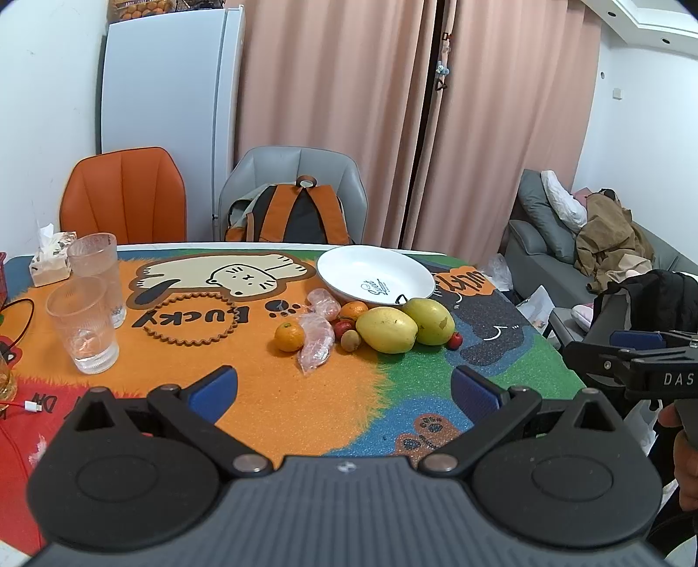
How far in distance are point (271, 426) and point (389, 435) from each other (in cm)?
12.6

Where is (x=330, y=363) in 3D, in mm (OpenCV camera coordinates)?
(-20, 93, 405)

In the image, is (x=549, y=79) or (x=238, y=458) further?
(x=549, y=79)

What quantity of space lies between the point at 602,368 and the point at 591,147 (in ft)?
9.29

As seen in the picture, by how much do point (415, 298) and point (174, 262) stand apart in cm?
44.8

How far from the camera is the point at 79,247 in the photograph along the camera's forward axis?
0.33m

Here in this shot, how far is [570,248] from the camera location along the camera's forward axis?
1.78 meters

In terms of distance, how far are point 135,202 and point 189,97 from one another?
0.42 m

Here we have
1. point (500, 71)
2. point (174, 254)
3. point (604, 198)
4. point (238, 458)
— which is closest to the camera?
point (238, 458)

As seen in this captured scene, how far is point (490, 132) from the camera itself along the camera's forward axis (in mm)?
1681

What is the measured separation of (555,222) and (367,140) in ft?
4.54

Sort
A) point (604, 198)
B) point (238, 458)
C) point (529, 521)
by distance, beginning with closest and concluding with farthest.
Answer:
point (529, 521) → point (238, 458) → point (604, 198)

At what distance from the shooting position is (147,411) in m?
0.08

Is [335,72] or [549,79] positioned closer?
[335,72]

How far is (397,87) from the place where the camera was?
146.2 centimetres

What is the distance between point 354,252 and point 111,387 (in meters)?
0.47

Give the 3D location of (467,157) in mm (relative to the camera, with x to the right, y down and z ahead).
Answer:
(728, -800, 1740)

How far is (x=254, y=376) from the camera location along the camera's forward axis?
36.5 cm

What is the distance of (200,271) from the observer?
1.797 ft

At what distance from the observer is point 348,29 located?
4.090ft

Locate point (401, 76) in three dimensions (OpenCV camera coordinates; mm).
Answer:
(291, -1131, 1423)

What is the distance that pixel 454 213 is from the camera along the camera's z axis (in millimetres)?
1933

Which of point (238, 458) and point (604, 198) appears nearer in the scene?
point (238, 458)
